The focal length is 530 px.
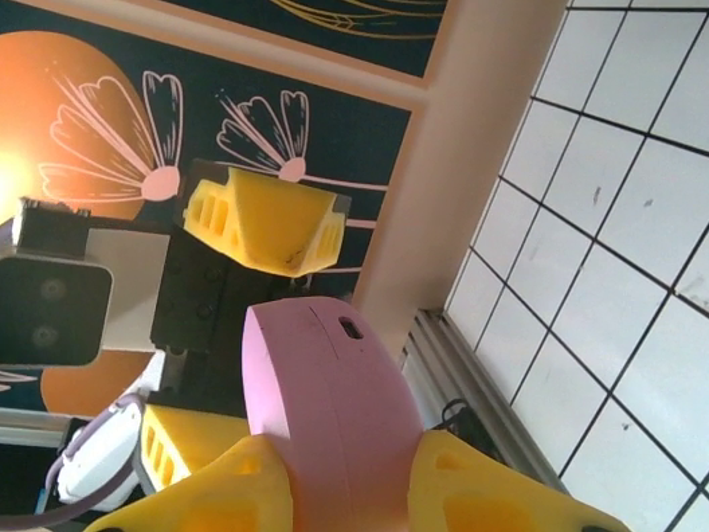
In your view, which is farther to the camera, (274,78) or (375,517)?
(274,78)

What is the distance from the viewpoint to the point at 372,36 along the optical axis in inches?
25.98

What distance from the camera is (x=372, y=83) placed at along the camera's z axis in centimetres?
68.3

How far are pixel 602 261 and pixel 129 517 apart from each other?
0.495m

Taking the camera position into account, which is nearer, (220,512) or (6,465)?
(220,512)

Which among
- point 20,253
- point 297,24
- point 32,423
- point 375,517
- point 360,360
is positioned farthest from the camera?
point 32,423

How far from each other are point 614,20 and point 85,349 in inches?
22.00

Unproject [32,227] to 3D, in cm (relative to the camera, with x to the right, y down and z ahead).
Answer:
(-12.0, -1.4, 19.3)

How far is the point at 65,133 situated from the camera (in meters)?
0.632

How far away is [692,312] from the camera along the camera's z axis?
1.292 feet

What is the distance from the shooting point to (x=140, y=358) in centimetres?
77.3

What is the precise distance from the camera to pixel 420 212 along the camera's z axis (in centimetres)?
76.4

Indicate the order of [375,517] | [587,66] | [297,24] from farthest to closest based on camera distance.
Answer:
[297,24] → [587,66] → [375,517]

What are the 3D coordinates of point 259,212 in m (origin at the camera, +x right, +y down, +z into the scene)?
(-0.028, -0.015, 0.154)

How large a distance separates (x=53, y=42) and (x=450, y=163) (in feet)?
1.672

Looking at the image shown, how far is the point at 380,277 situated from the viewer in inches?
31.43

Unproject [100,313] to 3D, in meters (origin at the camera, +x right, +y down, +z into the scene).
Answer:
(-0.098, 0.018, 0.199)

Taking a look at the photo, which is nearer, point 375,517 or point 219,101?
point 375,517

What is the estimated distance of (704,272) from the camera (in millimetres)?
390

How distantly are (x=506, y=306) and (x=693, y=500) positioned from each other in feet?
0.916

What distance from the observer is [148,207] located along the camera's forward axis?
690mm

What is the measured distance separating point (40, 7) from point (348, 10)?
347 mm

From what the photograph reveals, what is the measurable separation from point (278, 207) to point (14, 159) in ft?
2.069
